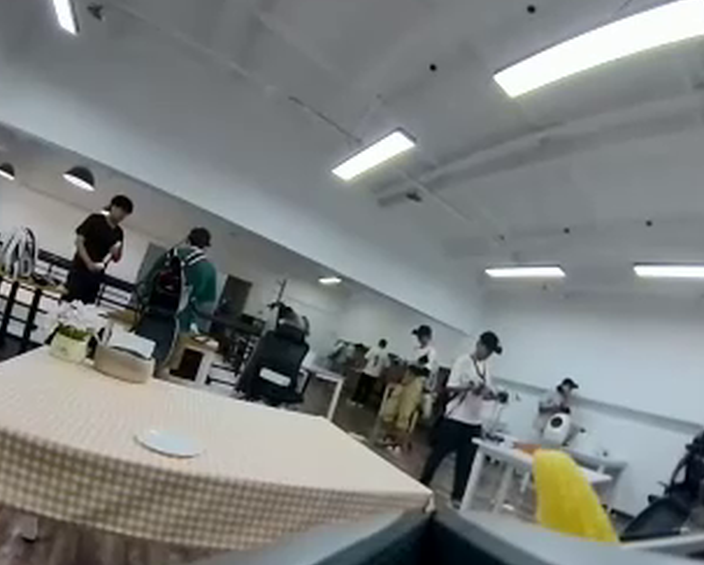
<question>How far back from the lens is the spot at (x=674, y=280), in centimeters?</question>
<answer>From where the picture was taken, the spot at (x=674, y=280) is about 333 cm away.</answer>
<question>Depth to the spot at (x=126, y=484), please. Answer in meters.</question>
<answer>In camera coordinates, the spot at (x=126, y=484) has a depth of 0.57 m.</answer>
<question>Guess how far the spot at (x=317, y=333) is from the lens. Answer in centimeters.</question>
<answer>From where the picture was taken, the spot at (x=317, y=333) is about 627 cm away.</answer>
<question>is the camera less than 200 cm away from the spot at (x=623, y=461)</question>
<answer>no</answer>
